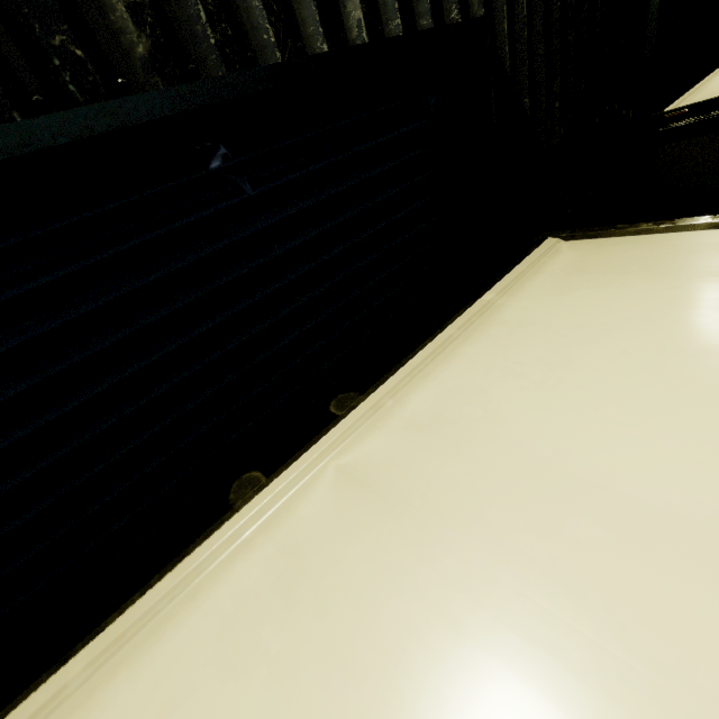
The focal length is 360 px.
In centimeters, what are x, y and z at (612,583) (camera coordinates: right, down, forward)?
(33, 29, 47)

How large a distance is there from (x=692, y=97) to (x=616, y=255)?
308cm

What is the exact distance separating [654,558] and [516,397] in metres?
0.39

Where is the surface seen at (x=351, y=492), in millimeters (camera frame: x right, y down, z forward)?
(-18, 281, 758)

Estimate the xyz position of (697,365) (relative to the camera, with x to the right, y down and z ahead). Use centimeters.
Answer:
(67, 1, 71)

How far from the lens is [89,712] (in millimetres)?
573

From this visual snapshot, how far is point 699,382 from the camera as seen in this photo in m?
0.68

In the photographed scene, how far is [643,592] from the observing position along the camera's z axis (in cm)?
45

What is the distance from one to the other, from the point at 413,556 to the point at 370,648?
0.14 meters

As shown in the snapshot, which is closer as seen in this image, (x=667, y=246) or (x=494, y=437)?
(x=494, y=437)

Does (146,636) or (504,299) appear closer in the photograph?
(146,636)

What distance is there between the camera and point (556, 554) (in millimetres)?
524

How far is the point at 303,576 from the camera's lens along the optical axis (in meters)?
0.64

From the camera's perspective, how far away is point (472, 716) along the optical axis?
42 cm

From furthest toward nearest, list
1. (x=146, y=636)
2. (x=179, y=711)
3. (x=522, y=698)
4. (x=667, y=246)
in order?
1. (x=667, y=246)
2. (x=146, y=636)
3. (x=179, y=711)
4. (x=522, y=698)

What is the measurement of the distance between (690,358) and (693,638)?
546 millimetres

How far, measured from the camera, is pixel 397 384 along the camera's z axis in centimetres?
100

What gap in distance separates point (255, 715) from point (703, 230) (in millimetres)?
1651

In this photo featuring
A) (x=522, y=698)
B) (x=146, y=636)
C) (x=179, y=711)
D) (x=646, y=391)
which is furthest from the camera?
(x=646, y=391)

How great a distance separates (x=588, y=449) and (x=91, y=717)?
3.04 ft

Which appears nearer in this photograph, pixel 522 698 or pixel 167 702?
pixel 522 698

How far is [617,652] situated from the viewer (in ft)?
1.37

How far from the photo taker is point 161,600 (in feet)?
2.25
